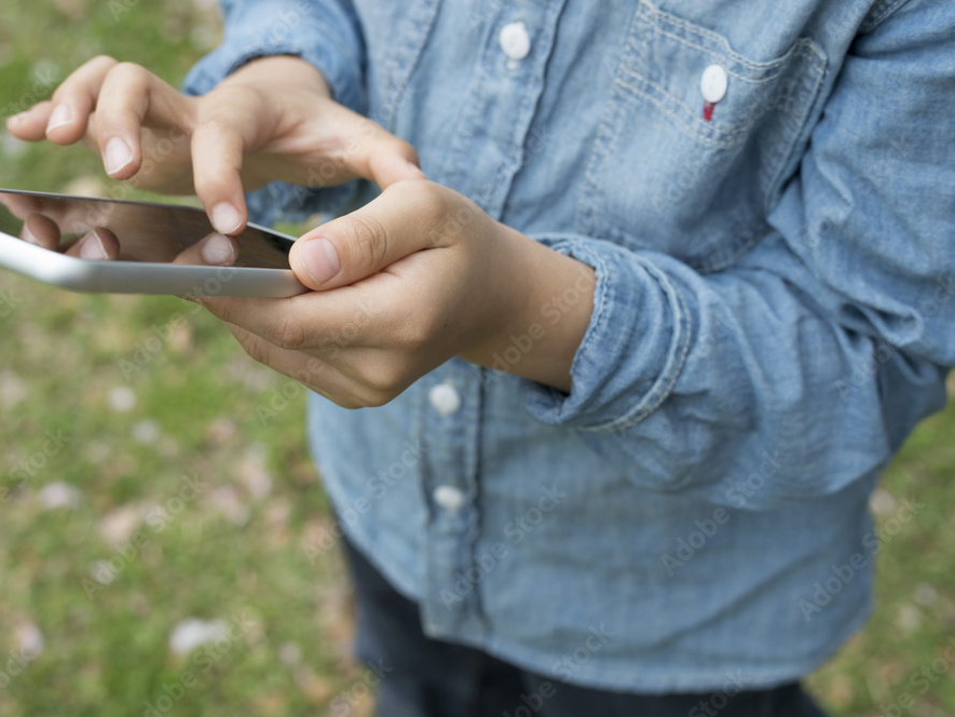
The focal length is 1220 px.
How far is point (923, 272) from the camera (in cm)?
45.2
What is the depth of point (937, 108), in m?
0.428
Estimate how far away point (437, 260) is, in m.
0.434
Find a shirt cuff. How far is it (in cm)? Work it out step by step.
Position in the image: (618, 342)
Edge pixels: (601, 431), (633, 254)
Size in the image = sqrt((633 - 601)^2 + (431 - 254)^2) = 180 px
Real size: about 7.0 cm
Distance = focal length * real size / size in the image = 1220 * 7.0 / 180 = 47.4 cm
